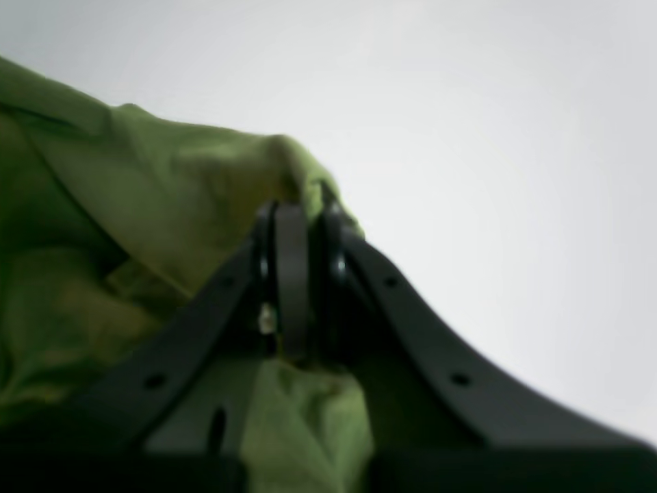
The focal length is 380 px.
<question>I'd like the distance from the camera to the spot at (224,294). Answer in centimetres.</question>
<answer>7.9 cm</answer>
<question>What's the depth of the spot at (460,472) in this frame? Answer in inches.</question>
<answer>1.6 in</answer>
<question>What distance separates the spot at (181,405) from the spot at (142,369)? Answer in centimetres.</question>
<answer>1.0 cm</answer>
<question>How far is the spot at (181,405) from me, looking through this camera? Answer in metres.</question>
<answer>0.055 m</answer>
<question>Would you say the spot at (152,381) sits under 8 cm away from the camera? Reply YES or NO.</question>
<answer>YES</answer>
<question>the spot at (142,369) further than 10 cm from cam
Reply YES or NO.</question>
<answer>NO</answer>
